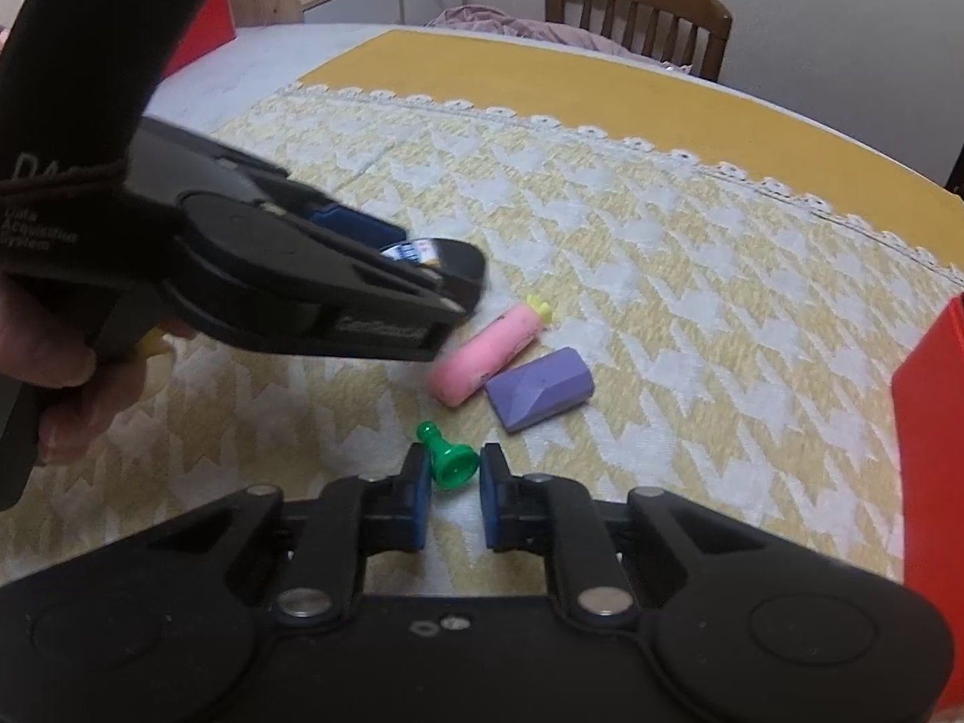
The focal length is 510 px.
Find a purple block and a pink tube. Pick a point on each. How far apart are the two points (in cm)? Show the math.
Purple block: pixel (553, 383), depth: about 18.6 cm
Pink tube: pixel (458, 374), depth: about 19.0 cm
Offset in the image plane: about 3.5 cm
Depth offset = 19.0 - 18.6 = 0.4 cm
Total distance = sqrt(offset in the image plane^2 + depth offset^2) = sqrt(3.5^2 + 0.4^2) = 3.5 cm
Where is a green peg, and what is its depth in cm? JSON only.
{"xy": [454, 463], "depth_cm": 15.0}
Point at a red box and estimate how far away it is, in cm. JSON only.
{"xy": [211, 28], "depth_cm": 53.7}
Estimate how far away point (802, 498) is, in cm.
16.1
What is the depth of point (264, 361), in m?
0.21
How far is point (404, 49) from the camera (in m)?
0.47
